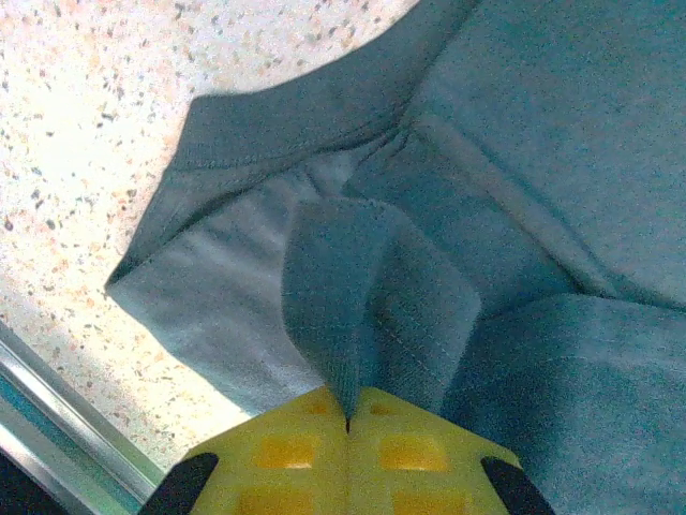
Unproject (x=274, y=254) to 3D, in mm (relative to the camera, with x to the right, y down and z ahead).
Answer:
(-24, -1, 147)

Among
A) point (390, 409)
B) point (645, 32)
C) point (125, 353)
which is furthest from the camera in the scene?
point (125, 353)

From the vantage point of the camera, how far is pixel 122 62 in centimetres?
14.6

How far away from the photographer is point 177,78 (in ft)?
0.484

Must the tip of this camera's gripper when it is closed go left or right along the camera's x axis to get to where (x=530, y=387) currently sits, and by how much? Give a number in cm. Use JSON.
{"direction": "right", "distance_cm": 6.4}

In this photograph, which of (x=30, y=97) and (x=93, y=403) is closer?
(x=30, y=97)

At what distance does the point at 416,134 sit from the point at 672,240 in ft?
0.326

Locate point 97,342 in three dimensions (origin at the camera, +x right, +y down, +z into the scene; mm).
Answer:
(-99, 35, 166)

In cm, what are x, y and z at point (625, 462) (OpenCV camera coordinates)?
(10.1, 7.3, 14.7)

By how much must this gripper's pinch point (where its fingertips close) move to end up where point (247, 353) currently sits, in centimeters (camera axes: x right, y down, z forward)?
(-3.7, 0.2, 6.1)

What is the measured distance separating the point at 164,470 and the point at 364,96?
174mm

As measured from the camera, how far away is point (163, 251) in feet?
0.485

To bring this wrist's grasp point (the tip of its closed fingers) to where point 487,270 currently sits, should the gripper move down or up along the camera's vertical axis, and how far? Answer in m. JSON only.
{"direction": "up", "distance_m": 0.029}

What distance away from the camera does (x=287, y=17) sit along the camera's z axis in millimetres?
143

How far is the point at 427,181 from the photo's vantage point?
14.8cm

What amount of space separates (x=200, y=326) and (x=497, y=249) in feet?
0.365

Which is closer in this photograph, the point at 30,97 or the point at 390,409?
the point at 390,409

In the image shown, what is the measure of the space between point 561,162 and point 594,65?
1.35 inches

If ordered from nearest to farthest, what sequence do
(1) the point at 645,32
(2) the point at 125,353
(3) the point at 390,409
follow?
(3) the point at 390,409 → (1) the point at 645,32 → (2) the point at 125,353

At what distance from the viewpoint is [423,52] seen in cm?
14.5

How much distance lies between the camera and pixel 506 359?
148 mm

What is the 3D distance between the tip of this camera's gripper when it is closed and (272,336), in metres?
0.067

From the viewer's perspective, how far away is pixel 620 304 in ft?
0.484

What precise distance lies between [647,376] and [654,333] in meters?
0.016

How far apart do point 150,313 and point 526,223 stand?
0.139 m

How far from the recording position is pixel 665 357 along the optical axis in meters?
0.148

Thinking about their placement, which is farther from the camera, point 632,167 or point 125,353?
point 125,353
